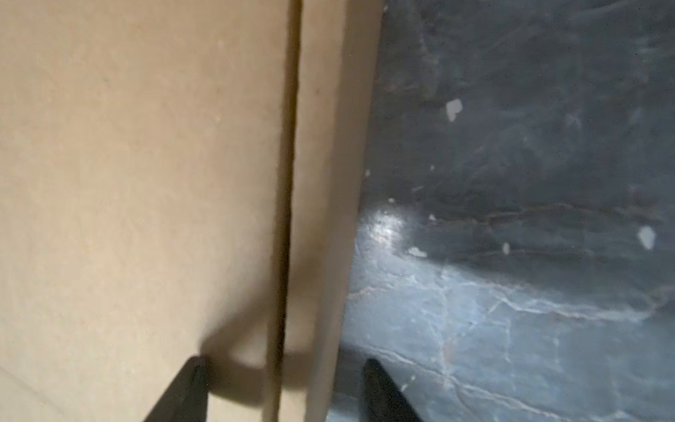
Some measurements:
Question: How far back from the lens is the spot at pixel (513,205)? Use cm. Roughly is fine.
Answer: 11

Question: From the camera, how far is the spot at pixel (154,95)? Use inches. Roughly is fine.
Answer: 3

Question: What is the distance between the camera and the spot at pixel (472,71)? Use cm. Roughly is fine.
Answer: 10

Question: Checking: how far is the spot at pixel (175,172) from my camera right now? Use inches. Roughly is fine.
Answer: 3

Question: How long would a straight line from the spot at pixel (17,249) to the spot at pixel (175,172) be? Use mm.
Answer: 80

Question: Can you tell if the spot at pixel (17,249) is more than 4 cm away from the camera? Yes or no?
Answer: Yes

